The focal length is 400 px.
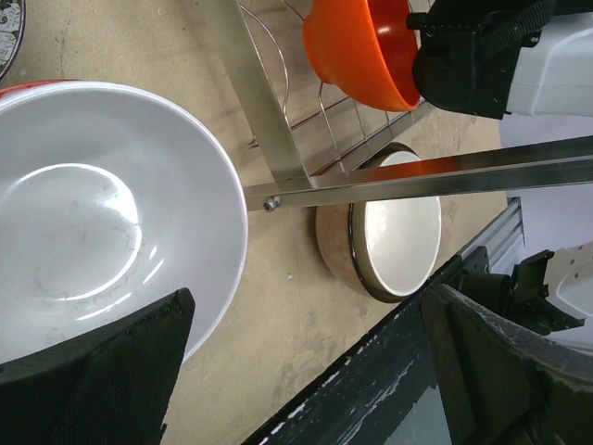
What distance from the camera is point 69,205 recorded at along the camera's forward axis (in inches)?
6.77

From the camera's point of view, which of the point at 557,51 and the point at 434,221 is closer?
the point at 557,51

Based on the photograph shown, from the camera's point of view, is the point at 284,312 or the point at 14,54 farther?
the point at 284,312

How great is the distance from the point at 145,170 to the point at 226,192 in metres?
0.038

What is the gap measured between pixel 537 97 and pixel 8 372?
0.279m

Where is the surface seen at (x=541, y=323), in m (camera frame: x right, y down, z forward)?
(0.272, 0.112, 0.413)

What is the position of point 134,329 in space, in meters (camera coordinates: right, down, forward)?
(-0.042, 0.028, 0.109)

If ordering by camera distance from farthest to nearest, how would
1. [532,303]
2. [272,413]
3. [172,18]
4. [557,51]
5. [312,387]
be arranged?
1. [532,303]
2. [312,387]
3. [272,413]
4. [172,18]
5. [557,51]

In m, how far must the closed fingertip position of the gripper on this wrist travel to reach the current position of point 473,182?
0.077

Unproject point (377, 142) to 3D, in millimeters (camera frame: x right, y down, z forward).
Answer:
(66, -65, 319)

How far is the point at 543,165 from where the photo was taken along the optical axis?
0.443 feet

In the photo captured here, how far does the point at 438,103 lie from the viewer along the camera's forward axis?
25.9 centimetres

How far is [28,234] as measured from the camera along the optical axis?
0.162m

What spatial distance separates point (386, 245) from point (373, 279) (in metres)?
0.083

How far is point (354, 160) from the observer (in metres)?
0.303

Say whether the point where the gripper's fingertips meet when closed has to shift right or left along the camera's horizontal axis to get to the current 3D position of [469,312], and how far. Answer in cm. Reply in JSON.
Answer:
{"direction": "right", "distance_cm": 4.3}

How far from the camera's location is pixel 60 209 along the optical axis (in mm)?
169

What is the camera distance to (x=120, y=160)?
180 mm

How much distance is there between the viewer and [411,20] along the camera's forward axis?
0.790 feet

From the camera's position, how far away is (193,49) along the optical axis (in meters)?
0.269

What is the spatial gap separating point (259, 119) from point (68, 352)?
165 mm

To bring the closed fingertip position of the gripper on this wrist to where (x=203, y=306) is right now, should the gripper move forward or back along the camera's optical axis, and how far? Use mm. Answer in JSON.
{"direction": "forward", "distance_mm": 31}

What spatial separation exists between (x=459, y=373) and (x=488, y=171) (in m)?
0.077

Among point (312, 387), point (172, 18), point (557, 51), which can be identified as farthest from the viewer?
point (312, 387)

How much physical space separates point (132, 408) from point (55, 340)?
7.7 centimetres

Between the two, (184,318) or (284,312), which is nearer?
(184,318)

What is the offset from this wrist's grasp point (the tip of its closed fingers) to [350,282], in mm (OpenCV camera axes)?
(35, 20, 159)
